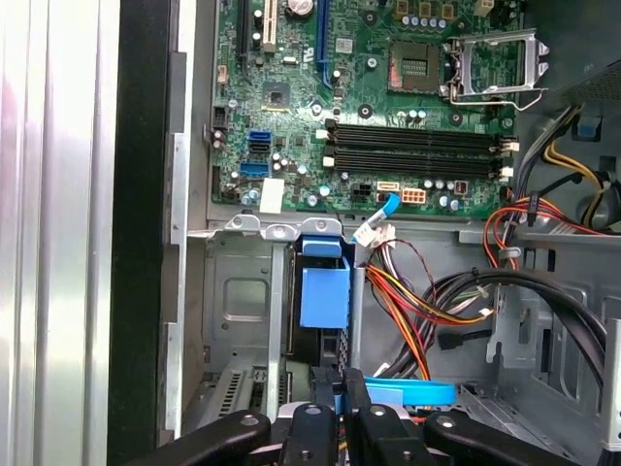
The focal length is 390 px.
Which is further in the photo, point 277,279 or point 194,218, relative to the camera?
point 194,218

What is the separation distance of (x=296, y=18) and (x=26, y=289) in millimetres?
314

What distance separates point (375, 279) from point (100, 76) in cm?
27.6

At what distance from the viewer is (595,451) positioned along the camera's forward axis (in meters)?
0.227

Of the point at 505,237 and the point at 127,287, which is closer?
the point at 127,287

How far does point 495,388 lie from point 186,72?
0.341 metres

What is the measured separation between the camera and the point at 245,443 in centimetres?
9.8

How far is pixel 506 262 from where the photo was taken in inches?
12.13

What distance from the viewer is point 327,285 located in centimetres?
17.1

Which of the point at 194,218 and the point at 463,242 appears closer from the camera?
the point at 194,218

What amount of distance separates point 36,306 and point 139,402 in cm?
23.0

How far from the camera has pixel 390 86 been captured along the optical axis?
0.311 m

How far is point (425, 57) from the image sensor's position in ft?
1.026

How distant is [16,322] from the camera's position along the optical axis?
315 millimetres

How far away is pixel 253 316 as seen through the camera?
1.074ft

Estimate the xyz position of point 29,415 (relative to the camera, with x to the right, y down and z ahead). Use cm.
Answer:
(-23.6, 14.9, 31.9)

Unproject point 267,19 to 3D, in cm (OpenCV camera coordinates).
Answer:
(-3.3, -16.7, 29.1)
